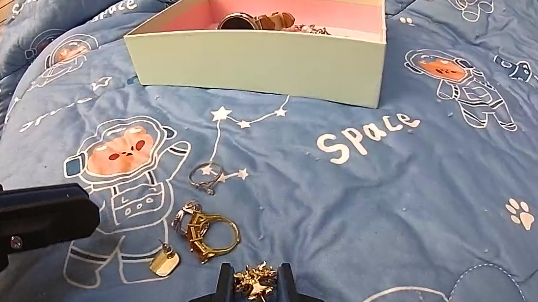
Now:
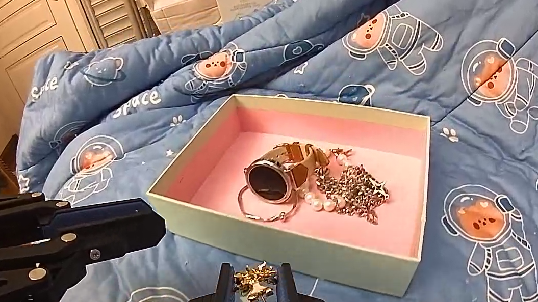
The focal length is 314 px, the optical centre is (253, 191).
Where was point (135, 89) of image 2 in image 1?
[112, 0]
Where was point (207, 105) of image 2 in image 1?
hidden
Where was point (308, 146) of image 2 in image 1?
[275, 13]
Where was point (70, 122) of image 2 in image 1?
[47, 29]
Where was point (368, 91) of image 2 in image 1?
out of view
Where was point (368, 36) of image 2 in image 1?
out of view
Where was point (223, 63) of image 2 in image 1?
out of view
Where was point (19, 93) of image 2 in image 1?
out of view
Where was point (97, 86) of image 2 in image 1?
out of view
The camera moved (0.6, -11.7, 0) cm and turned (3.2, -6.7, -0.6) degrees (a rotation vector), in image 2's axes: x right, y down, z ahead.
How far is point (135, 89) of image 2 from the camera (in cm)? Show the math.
Same point in image 1: (112, 0)
Lens distortion: too large to triangulate
Depth ≈ 39.0 cm
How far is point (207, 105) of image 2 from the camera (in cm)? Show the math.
Same point in image 1: hidden, so can't triangulate
Depth ≈ 40.7 cm
